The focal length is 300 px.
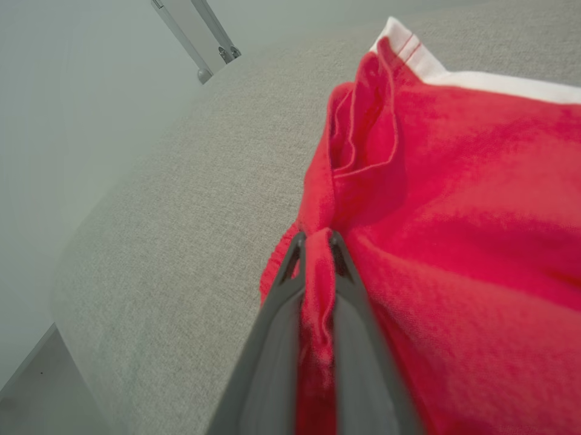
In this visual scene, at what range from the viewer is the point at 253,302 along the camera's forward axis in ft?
0.604

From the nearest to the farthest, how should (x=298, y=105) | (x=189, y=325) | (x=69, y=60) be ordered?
(x=189, y=325) < (x=298, y=105) < (x=69, y=60)

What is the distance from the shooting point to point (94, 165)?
68.9 cm

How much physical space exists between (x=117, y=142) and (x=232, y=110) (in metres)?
0.497

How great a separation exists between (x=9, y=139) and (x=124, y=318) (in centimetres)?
58.2

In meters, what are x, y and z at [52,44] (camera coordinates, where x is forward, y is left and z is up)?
(0.588, 0.475, 0.346)

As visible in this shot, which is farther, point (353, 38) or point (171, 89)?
point (171, 89)

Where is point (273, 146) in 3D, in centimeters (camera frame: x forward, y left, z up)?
(26.0, 1.5, 6.2)

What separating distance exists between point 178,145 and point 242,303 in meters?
0.255

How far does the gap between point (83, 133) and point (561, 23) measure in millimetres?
800

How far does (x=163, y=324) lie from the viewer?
21.9 cm

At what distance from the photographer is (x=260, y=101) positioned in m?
0.323

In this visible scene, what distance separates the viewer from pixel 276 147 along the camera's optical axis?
0.259m

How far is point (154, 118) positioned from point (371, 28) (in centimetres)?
61.5

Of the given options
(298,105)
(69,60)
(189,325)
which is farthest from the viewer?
(69,60)

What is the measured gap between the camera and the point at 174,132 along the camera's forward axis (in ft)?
1.327

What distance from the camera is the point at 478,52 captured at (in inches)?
7.97

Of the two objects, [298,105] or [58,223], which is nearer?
[298,105]

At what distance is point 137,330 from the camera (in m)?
0.232

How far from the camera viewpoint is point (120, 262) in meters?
0.295

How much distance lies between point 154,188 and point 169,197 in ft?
0.142

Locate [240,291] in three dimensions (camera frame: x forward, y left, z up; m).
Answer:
(0.194, 0.032, -0.048)

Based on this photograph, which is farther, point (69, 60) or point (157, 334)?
point (69, 60)
